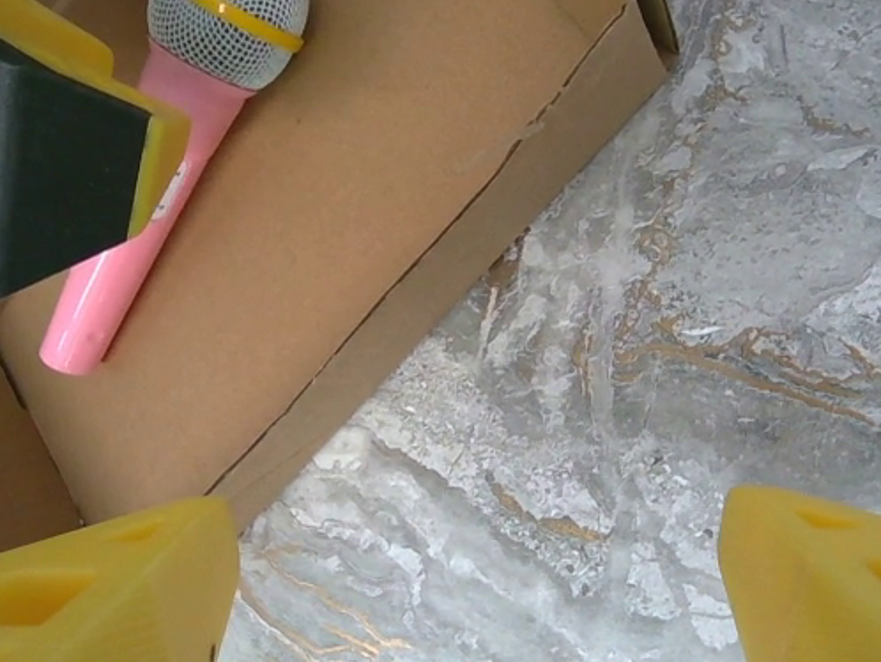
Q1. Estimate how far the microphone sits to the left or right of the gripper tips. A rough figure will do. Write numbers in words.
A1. Eight centimetres to the left

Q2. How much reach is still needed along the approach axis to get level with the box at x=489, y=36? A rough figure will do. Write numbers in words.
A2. Seventeen centimetres

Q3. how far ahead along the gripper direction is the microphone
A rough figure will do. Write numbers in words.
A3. Sixteen centimetres

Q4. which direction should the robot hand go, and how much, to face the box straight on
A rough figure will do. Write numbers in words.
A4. One centimetre to the right, four centimetres up

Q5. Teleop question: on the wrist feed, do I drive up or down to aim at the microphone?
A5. Up

